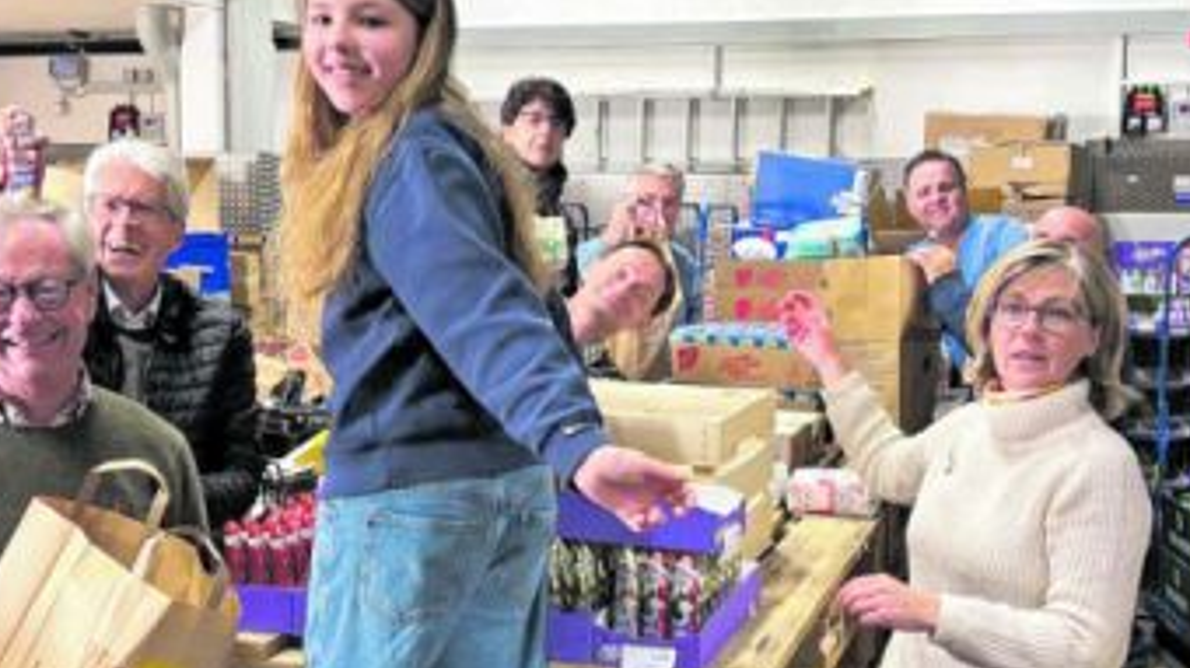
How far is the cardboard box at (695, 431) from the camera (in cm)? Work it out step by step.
Edges: (599, 409), (775, 422)
Real size ≈ 29.5 cm
Size in pixels = √((775 − 599)² + (422 − 409)²) = 176 px
Focal length ≈ 1460 px
Distance = focal length × real size / size in pixels = 1460 × 29.5 / 176 = 244.7 cm
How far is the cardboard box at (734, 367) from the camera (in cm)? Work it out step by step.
Edges: (670, 366), (812, 370)
Real size ≈ 36.4 cm
Size in pixels = √((812 − 670)² + (370 − 366)²) = 142 px
Distance = focal length × real size / size in pixels = 1460 × 36.4 / 142 = 374.3 cm
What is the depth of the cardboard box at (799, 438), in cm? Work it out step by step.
Edges: (787, 407), (787, 470)
Real size ≈ 15.3 cm
Size in pixels = 470 − 407 = 63 px
Distance = focal length × real size / size in pixels = 1460 × 15.3 / 63 = 354.6 cm
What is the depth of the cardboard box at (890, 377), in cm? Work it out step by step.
Edges: (843, 336), (916, 431)
Real size ≈ 34.3 cm
Size in pixels = √((916 − 843)² + (431 − 336)²) = 120 px
Distance = focal length × real size / size in pixels = 1460 × 34.3 / 120 = 417.3 cm
